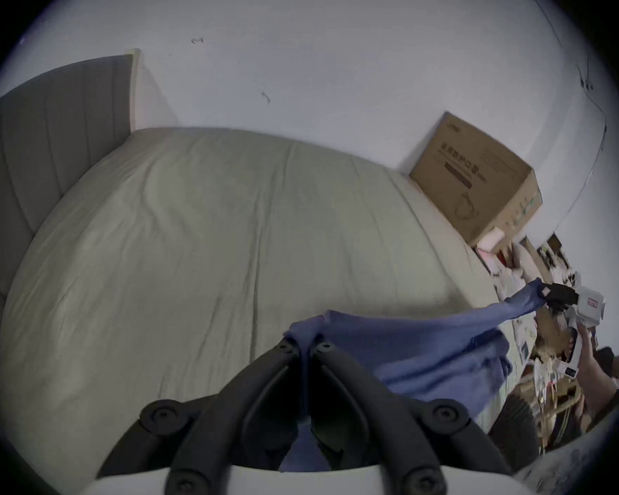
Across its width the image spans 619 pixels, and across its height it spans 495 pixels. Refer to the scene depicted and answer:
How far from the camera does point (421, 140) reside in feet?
3.095

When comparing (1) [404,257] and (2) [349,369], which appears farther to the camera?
(1) [404,257]

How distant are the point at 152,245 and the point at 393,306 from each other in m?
0.434

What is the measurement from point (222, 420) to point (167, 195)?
442mm

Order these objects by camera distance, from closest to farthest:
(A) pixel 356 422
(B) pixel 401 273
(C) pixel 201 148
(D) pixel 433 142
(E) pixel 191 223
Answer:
(A) pixel 356 422 < (E) pixel 191 223 < (B) pixel 401 273 < (C) pixel 201 148 < (D) pixel 433 142

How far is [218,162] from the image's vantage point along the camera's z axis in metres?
0.491

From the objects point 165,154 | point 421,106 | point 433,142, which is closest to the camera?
point 165,154

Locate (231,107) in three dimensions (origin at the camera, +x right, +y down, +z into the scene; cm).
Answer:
(-32.3, -59.2, 66.0)

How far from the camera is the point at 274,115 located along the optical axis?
28.97 inches

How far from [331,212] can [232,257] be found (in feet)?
0.897

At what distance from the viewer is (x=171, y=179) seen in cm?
38.2

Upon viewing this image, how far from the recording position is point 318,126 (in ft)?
2.669

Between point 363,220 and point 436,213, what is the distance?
558 mm

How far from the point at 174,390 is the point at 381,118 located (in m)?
1.170

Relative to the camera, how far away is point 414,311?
347 mm

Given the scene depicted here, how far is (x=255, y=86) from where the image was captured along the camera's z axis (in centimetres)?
61.8

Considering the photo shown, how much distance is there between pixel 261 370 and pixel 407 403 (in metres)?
0.058

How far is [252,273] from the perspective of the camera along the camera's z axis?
0.292 metres

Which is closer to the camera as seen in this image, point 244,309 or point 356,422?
point 356,422

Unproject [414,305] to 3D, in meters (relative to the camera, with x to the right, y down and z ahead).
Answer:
(0.215, 0.116, 0.358)

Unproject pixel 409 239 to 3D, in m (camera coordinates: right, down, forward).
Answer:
(0.287, -0.024, 0.526)

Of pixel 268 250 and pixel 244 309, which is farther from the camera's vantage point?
pixel 268 250

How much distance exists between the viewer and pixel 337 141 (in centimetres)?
89.3
